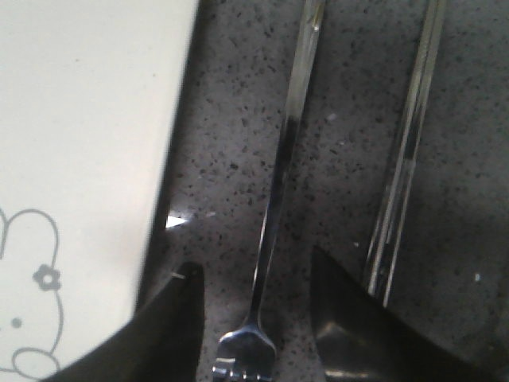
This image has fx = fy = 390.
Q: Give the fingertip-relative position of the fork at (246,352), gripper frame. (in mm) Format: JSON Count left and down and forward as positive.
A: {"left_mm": 5, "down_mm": 57, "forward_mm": 35}
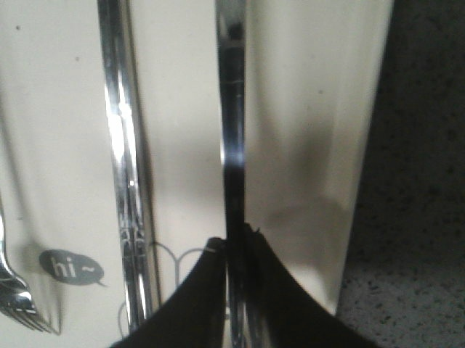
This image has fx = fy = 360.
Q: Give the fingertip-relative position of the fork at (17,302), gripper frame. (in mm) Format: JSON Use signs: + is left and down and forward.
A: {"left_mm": 96, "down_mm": 40, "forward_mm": 28}
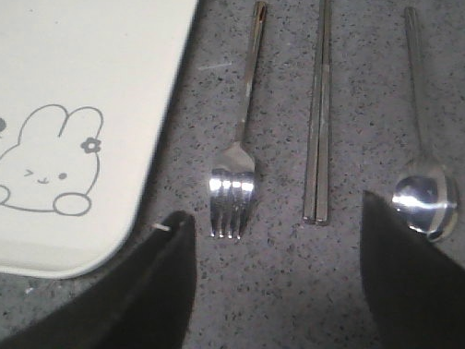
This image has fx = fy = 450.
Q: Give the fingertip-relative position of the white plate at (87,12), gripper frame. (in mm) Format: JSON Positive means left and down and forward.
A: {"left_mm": 141, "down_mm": -25, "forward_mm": 243}
